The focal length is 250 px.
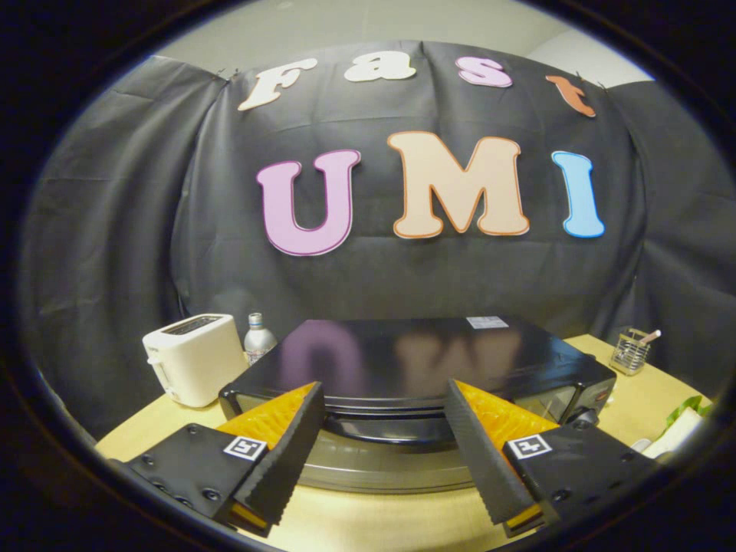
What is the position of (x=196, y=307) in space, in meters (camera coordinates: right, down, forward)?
(-0.582, 0.113, 0.698)

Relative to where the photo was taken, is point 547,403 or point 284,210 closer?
point 547,403

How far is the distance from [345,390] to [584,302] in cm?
76.6

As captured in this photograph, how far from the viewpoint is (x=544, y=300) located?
0.563 meters

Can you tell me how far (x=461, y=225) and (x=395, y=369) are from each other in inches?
18.89

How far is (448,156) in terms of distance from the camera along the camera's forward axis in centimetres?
54.0

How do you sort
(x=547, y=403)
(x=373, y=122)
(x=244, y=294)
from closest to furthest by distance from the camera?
(x=547, y=403), (x=373, y=122), (x=244, y=294)

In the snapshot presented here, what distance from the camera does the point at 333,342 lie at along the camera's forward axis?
0.270 meters

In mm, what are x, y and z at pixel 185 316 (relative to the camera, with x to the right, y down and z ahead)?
(-653, 151, 709)

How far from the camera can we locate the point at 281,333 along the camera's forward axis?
0.675 metres

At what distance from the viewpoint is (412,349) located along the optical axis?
0.793 feet

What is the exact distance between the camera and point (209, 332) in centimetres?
40.8

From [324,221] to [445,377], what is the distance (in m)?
0.532

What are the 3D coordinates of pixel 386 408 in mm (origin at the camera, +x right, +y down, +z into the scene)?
(11, 102, 147)

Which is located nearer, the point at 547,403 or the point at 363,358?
the point at 547,403

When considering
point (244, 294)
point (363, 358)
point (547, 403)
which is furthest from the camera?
point (244, 294)

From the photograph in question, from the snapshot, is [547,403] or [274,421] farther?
[547,403]

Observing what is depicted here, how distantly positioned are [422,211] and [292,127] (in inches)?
19.05

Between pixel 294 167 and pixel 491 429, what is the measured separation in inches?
28.34

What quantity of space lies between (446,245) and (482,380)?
1.525ft

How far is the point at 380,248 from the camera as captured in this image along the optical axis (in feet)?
1.984

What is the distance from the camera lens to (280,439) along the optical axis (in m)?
0.074

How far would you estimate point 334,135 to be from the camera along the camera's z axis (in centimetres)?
57.9
